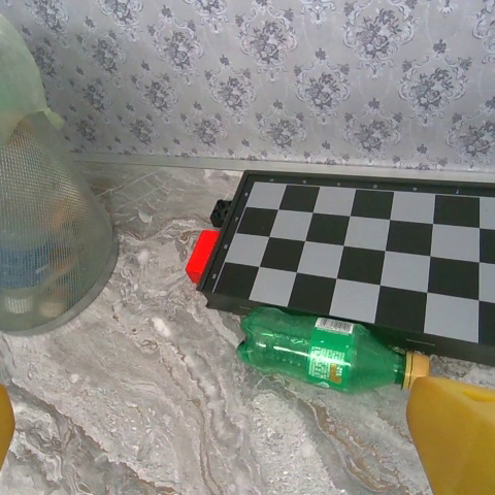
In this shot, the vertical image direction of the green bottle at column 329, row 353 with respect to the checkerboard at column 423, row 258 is down.
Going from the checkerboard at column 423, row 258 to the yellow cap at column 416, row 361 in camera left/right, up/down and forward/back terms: 3.6 cm to the left, 8.2 cm down and 5.5 cm back.
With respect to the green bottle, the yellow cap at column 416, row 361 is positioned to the right in the frame.
